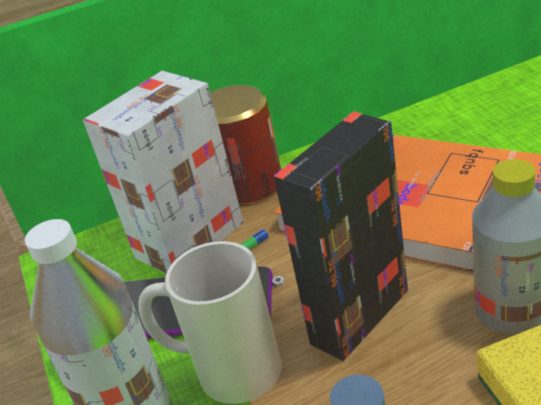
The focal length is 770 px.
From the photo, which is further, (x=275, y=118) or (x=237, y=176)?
(x=275, y=118)

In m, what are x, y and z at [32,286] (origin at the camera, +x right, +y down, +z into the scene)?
(-0.241, 0.085, 0.783)

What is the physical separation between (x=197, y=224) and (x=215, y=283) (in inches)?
5.30

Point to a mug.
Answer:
[221,325]

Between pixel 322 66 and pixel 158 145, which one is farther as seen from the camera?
pixel 322 66

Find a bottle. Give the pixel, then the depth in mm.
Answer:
(513,251), 566 mm

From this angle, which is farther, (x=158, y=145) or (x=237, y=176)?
(x=237, y=176)

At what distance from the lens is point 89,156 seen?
3.546 ft

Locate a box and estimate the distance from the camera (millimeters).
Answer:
(166,168), 696 millimeters

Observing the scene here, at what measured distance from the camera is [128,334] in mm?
541

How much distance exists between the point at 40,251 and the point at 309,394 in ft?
0.80

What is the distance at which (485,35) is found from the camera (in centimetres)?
124.5

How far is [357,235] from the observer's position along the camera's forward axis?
1.925 feet

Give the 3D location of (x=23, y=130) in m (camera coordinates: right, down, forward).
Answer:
(-0.327, -0.096, 1.025)

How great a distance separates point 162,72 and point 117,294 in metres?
0.28

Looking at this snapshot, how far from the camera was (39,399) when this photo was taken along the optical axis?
6.357ft

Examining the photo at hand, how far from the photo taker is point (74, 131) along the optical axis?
1.05 metres

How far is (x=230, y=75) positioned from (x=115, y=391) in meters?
0.64

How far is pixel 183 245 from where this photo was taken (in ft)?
2.44

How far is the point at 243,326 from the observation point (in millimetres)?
570
